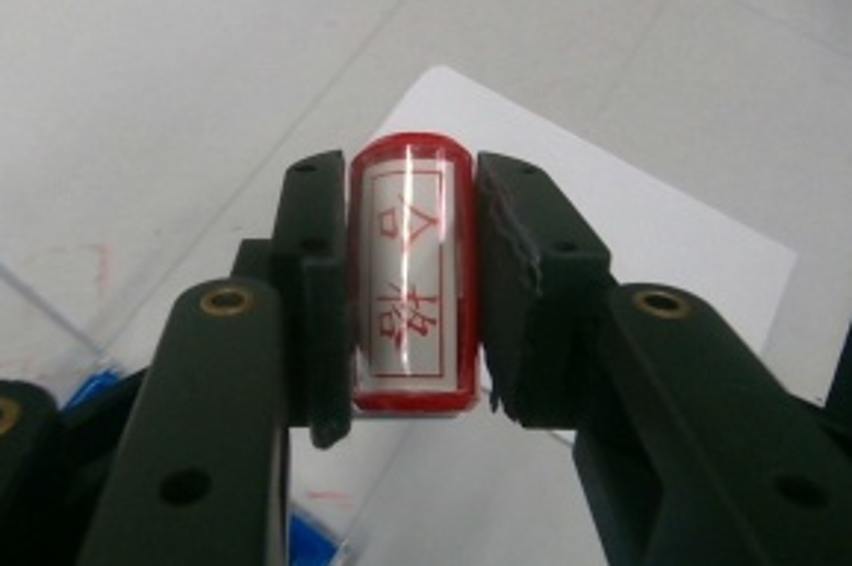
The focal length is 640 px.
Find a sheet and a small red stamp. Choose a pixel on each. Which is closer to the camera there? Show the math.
Sheet: at (653, 210), depth ≈ 22.6 cm
Small red stamp: at (414, 275), depth ≈ 10.4 cm
Comparison: 10.4 < 22.6
Answer: small red stamp
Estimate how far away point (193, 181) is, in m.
0.222
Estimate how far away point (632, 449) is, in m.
0.076
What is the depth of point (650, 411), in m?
0.066
